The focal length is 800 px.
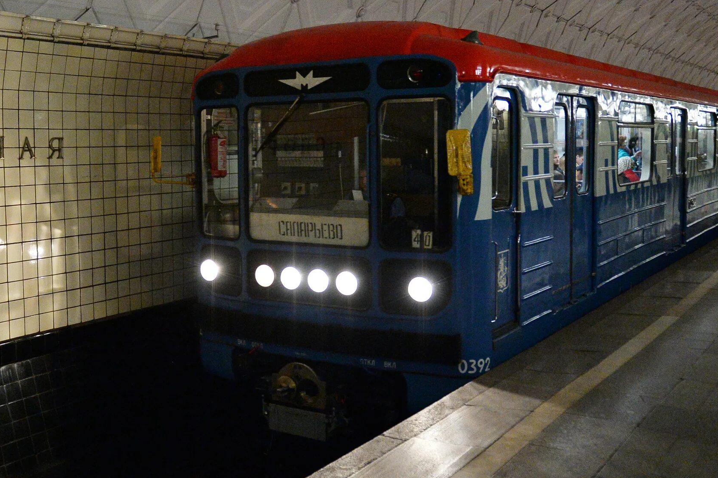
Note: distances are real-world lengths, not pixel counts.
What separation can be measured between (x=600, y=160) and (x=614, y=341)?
5.27 ft

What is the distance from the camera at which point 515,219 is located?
5.60m

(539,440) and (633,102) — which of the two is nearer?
(539,440)

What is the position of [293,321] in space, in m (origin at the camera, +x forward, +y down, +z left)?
(5.46, 0.56, 0.46)

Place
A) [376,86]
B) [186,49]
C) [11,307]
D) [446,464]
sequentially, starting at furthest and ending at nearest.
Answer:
[186,49] > [11,307] > [376,86] > [446,464]

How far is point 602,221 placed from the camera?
752 cm

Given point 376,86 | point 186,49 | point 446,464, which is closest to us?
point 446,464

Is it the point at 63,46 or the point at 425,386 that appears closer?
the point at 425,386

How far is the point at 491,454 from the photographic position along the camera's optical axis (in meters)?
4.41

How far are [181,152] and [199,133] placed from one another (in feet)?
7.73

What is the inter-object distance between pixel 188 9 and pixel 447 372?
5.12 metres

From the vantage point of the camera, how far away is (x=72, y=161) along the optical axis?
6.73 metres

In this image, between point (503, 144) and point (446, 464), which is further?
point (503, 144)

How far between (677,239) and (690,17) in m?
16.2

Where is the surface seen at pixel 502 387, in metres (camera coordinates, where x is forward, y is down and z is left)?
(5.49, 0.98, -0.93)

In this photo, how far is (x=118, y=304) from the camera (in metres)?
7.30

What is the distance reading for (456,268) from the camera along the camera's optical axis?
507 cm

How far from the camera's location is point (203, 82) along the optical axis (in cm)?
571

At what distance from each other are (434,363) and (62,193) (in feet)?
11.7

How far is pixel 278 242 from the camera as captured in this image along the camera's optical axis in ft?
18.0

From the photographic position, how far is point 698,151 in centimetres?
1157

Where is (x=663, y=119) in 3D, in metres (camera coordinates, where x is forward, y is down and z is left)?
(9.56, -1.38, -3.42)

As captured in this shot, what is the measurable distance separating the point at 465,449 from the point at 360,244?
4.77 feet
